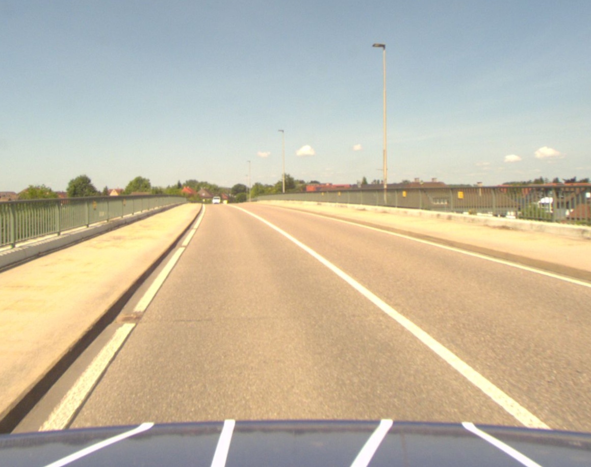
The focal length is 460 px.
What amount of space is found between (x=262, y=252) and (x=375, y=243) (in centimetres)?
323

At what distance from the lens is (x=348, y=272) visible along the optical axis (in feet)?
28.9

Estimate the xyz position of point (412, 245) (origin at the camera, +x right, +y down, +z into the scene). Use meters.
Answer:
(2.86, 0.27, 12.44)

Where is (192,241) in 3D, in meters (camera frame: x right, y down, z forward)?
(-3.26, 0.25, 14.19)

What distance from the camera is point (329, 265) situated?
9.60 metres

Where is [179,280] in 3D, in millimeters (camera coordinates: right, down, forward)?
(-2111, 842, 8176)

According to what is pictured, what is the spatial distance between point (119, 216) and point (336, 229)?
8.23 metres

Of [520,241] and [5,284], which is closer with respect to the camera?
[5,284]

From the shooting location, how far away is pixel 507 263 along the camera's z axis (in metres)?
9.17

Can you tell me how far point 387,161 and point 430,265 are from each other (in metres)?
15.2

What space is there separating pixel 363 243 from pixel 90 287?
25.8 ft

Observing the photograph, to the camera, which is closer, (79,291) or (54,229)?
(79,291)

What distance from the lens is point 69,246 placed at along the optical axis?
10.8 metres

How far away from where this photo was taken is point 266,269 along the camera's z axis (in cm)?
919

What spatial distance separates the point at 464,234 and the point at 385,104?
1226 centimetres

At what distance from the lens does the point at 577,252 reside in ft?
32.8

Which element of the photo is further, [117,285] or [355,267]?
[355,267]

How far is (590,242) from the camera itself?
10.7 meters

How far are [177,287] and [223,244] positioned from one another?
5562mm

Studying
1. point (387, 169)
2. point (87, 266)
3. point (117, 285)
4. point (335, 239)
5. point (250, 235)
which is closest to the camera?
point (117, 285)

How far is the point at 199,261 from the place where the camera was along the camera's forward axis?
10153 millimetres

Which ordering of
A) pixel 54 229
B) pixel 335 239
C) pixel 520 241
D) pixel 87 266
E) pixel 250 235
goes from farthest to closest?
pixel 250 235 → pixel 335 239 → pixel 520 241 → pixel 54 229 → pixel 87 266

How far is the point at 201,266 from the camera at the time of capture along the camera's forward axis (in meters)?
9.52
